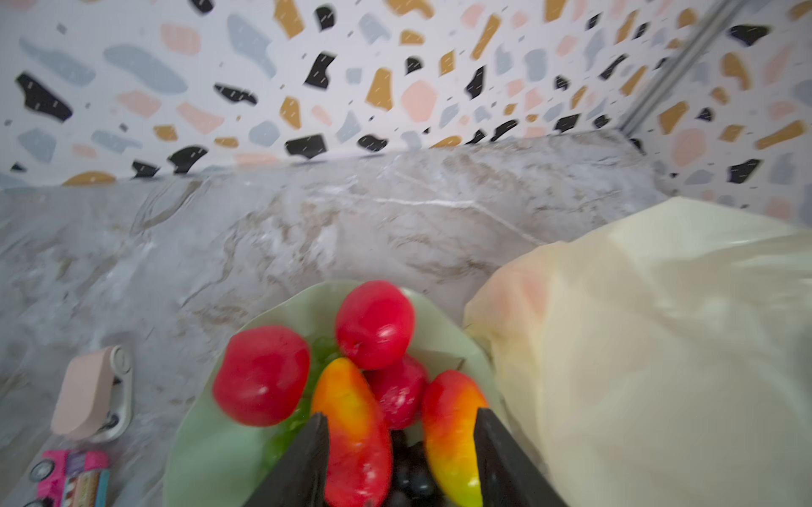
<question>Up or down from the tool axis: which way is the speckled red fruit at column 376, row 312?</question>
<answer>down</answer>
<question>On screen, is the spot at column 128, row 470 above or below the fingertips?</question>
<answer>below</answer>
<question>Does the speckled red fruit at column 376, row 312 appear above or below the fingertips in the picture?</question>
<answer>above</answer>
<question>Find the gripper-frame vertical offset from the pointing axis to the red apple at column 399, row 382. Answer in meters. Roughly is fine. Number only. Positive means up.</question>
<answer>-0.09</answer>
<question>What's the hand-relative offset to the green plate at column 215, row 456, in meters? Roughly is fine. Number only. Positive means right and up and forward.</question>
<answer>[-0.12, -0.10, 0.05]</answer>
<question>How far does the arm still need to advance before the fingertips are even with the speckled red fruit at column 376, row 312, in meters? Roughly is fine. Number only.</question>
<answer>0.10</answer>
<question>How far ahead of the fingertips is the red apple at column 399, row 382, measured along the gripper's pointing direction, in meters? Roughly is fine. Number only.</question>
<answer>0.09</answer>
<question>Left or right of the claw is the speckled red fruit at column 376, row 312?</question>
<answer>left</answer>
